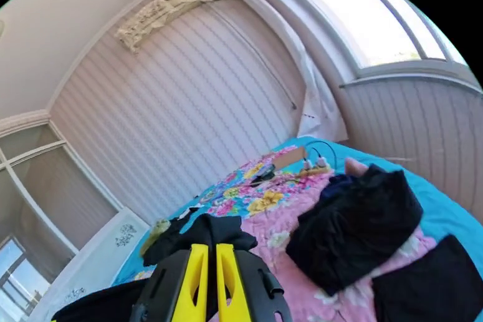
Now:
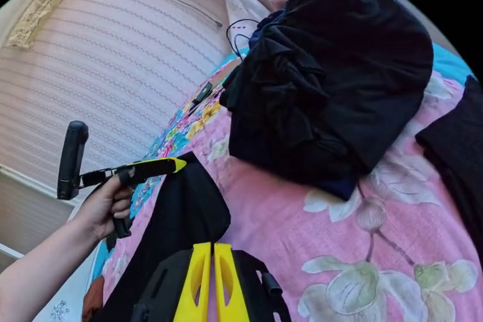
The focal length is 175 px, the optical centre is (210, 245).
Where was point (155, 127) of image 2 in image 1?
[214, 176]
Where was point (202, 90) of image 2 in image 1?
[266, 169]
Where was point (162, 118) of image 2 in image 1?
[222, 171]
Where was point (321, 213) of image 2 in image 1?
[320, 299]
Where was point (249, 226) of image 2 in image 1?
[287, 296]
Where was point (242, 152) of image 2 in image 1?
[292, 254]
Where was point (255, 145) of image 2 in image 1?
[301, 256]
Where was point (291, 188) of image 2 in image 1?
[311, 284]
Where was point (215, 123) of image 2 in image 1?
[276, 215]
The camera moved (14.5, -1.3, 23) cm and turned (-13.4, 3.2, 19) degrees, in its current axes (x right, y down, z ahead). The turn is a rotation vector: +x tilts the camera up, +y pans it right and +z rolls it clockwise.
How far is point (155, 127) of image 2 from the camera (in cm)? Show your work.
Same point in image 1: (214, 176)
Lens distortion: too large to triangulate
Depth ≈ 137.7 cm
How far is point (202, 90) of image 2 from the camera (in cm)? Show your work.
Same point in image 1: (266, 169)
Lens distortion: too large to triangulate
Depth ≈ 73.7 cm
